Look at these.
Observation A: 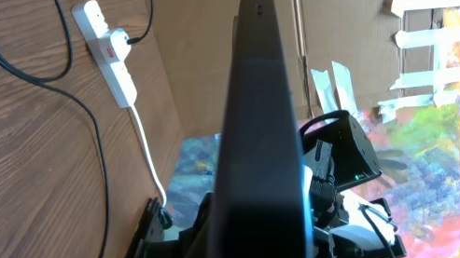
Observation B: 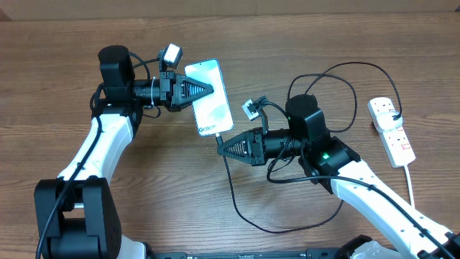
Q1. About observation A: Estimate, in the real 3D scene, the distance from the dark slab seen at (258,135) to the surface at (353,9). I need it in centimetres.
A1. 93.0 cm

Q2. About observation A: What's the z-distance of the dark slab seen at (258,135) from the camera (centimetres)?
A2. 6.3 cm

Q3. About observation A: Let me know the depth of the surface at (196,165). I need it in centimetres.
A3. 110.3 cm

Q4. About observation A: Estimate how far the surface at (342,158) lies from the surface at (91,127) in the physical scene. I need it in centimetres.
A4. 40.7 cm

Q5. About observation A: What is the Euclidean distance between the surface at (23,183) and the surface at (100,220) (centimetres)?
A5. 16.1 cm

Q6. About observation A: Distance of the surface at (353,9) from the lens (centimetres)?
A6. 85.0 cm

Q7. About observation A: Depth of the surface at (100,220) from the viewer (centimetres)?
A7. 48.3 cm

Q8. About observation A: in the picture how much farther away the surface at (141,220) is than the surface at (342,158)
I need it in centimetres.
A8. 37.3 cm

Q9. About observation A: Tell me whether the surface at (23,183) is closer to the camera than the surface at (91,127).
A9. yes

